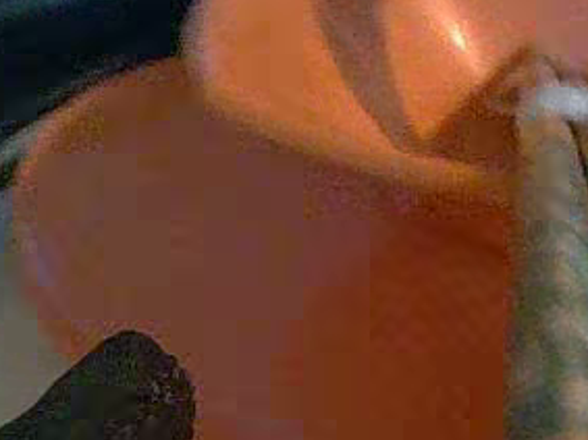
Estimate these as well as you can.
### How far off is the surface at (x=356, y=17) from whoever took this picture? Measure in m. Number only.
0.207

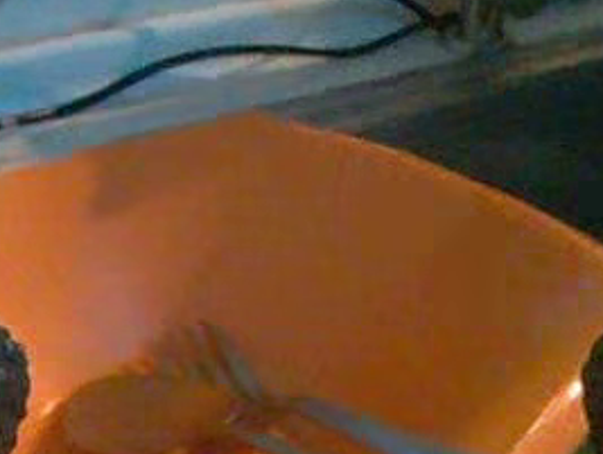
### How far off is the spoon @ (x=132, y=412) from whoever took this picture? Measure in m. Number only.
0.260

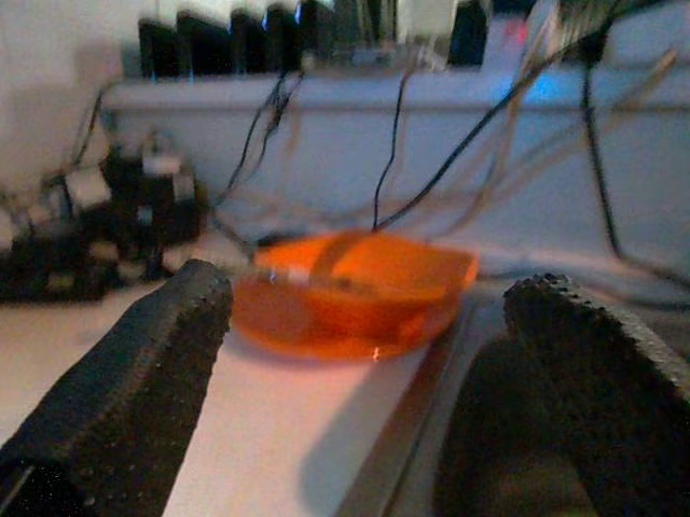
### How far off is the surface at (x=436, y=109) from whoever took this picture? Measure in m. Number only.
0.499

